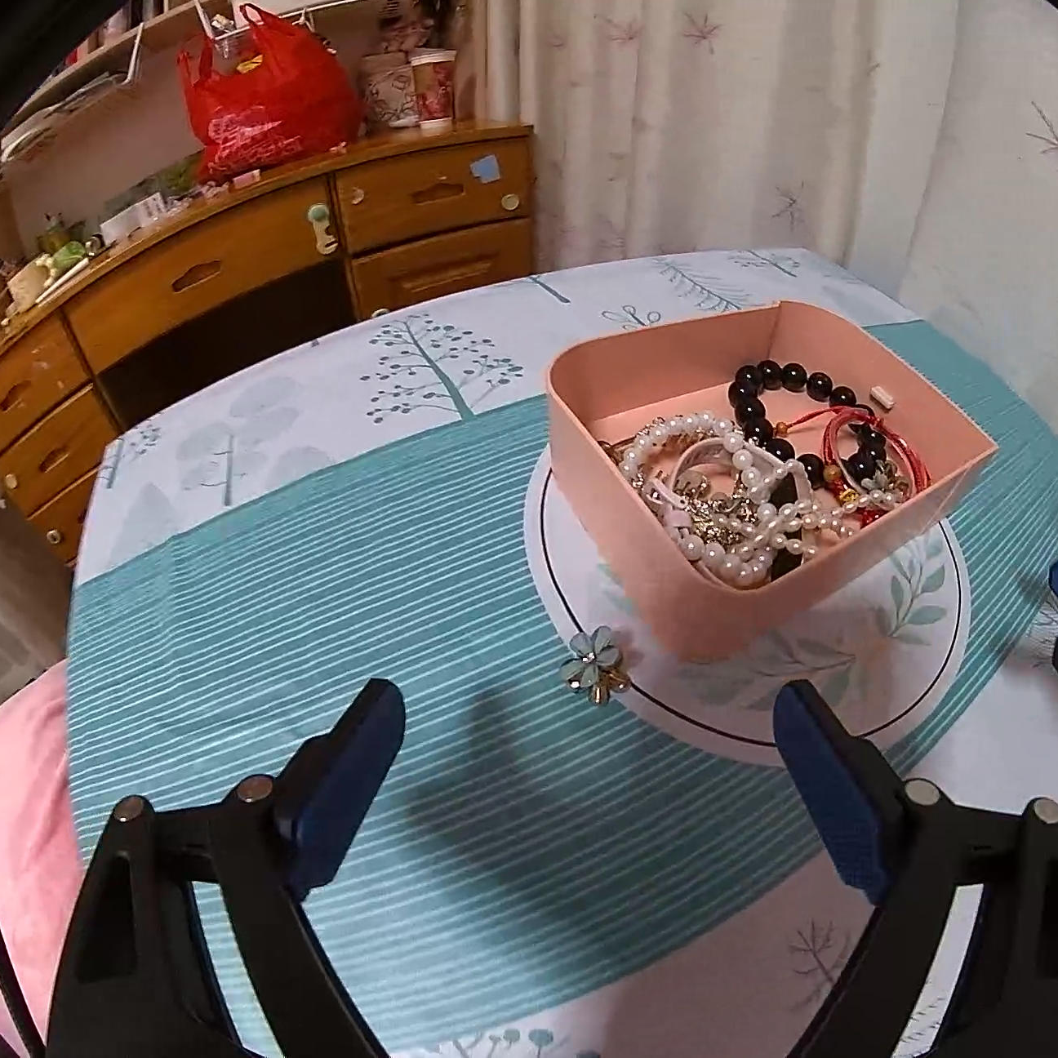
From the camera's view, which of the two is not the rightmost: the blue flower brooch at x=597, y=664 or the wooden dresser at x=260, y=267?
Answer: The wooden dresser.
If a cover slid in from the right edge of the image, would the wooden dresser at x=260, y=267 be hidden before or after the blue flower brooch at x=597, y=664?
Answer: After.
